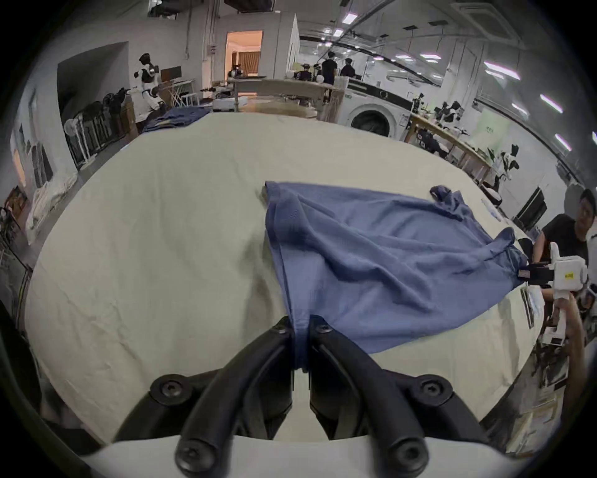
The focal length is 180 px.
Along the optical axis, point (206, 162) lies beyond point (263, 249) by 0.116 meters.
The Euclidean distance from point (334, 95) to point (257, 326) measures 1.624 meters.
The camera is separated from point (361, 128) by 1.219 meters.
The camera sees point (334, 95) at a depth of 1.122 meters.
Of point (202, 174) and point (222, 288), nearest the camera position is point (222, 288).
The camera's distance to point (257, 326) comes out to 0.172 meters.
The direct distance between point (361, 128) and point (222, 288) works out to 1.541 meters.
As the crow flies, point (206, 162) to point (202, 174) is 0.050 meters.
